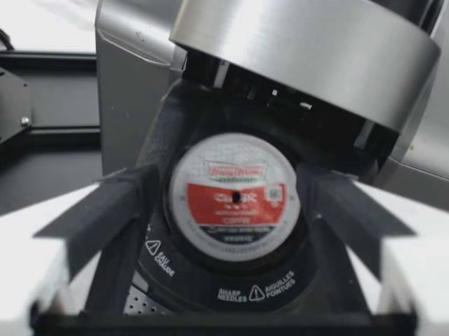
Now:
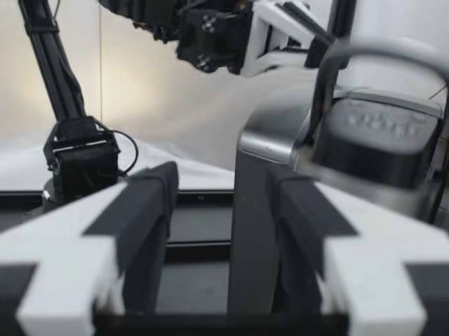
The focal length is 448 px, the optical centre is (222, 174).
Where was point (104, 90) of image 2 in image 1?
out of view
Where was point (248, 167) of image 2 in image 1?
[113, 64]
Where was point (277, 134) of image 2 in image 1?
[158, 13]
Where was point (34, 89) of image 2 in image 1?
out of view
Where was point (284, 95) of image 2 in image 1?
out of view
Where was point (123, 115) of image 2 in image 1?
out of view
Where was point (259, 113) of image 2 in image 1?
out of view
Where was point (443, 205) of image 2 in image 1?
[395, 154]
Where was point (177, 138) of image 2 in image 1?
out of view
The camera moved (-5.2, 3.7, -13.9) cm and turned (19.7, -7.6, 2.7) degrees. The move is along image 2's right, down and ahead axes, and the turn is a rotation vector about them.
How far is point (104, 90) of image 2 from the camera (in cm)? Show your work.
Match in image 1: out of view, so can't triangulate
Depth by eye ≈ 100.7 cm
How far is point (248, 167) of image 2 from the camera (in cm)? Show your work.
Match in image 1: (113, 64)
Lens distortion: small
Corrected for the turn = (113, 64) rotated by (-19.7, 7.6, -2.7) degrees = (175, 225)
Disparity in x = 175 − 248 = -73 px
Pixels from centre = 175 − 222 = -47 px
Depth = (focal length × move right − pixels from centre × move ahead) ÷ disparity = (448 × (-5.2) − (-47) × (-13.9)) ÷ (-73) = (-2329.6 − 653.3) ÷ (-73) = -2982.9 ÷ (-73) = 40.9 cm
